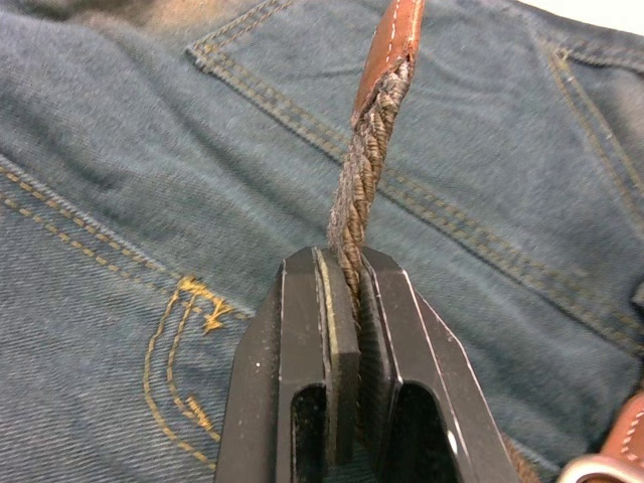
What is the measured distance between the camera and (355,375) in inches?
2.40

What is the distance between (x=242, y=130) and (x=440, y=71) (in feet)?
0.353

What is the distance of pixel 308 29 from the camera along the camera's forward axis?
196 mm

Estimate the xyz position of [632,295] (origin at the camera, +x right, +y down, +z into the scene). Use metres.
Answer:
(0.111, 0.020, 0.138)

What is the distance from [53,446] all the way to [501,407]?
0.396 feet

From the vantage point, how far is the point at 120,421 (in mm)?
102

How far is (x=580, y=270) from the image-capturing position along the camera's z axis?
5.65 inches

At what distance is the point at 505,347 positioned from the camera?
0.124m

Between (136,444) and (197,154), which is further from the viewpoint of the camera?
(197,154)

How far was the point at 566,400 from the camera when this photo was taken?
0.386 feet

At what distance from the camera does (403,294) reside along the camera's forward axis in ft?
0.226

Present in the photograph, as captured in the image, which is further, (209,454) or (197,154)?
(197,154)

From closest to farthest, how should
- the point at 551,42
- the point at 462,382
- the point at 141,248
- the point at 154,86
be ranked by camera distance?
the point at 462,382
the point at 141,248
the point at 154,86
the point at 551,42

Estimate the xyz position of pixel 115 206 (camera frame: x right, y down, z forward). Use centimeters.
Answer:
(-6.7, -1.1, 12.9)

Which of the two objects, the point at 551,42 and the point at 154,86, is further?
the point at 551,42

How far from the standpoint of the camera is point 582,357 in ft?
0.416

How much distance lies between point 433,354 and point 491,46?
0.211m

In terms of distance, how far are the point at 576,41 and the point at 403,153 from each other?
0.471ft

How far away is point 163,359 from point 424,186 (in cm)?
11.1

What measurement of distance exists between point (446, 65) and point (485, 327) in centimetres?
13.7

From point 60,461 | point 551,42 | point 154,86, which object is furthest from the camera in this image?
point 551,42

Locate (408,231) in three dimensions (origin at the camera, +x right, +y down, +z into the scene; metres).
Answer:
(0.032, -0.003, 0.144)

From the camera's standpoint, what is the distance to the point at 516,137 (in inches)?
7.10
